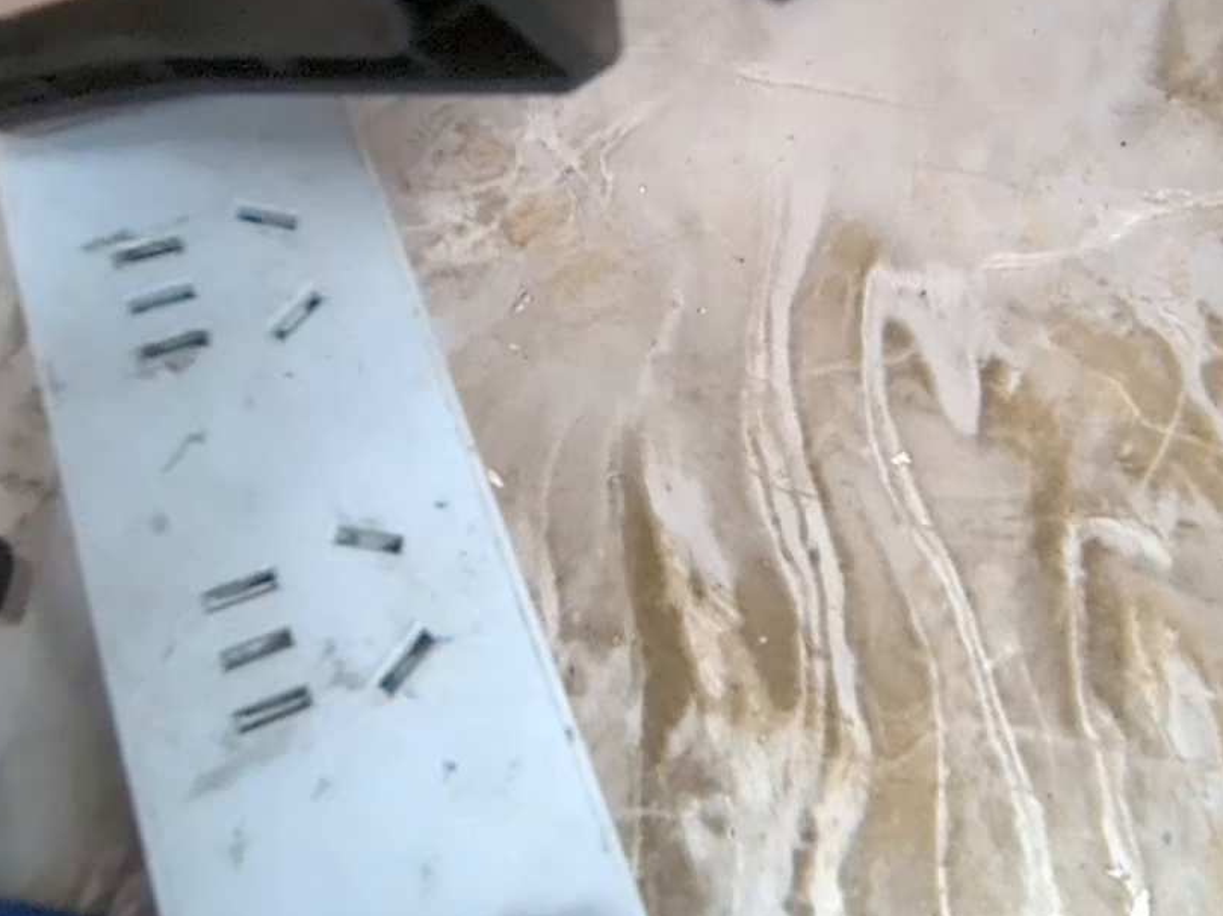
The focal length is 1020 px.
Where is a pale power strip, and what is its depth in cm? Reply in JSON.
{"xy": [298, 516], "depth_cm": 11.4}
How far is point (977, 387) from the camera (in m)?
0.162
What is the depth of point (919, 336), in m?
0.164
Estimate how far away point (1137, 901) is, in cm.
13.5
